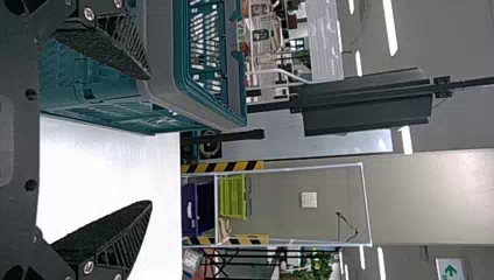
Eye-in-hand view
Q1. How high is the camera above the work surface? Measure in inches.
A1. The camera is at 15.0 inches.

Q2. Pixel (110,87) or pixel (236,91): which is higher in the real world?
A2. It's pixel (236,91).

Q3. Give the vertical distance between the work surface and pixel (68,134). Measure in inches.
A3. It's 0.0 inches up.

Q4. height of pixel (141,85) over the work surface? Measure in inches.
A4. Its height is 7.7 inches.

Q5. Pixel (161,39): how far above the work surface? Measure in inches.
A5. It's 8.6 inches up.

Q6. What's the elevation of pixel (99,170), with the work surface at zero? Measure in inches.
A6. Its height is 0.0 inches.

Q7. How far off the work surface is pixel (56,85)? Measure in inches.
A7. Its height is 2.5 inches.

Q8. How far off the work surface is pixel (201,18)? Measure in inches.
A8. Its height is 5.2 inches.

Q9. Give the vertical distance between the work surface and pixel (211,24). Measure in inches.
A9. Its height is 6.1 inches.

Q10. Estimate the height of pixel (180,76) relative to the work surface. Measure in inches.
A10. Its height is 9.5 inches.

